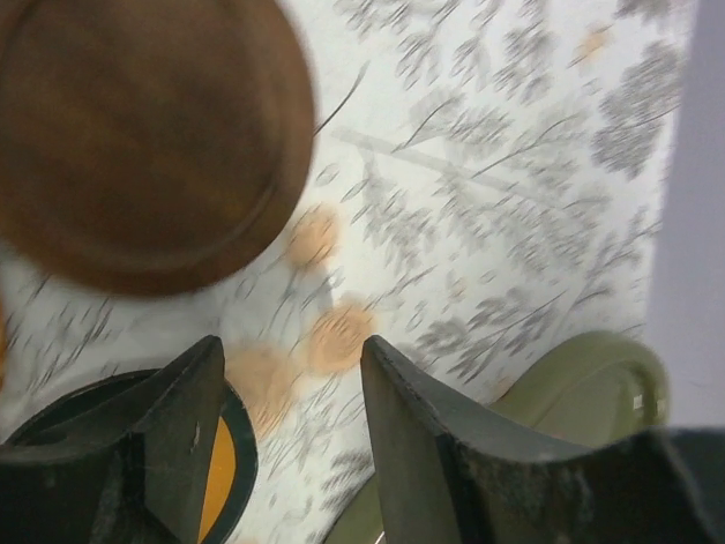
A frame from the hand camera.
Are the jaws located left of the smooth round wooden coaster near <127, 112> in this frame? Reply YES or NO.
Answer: NO
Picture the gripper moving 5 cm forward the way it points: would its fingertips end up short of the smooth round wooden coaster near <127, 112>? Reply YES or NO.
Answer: NO
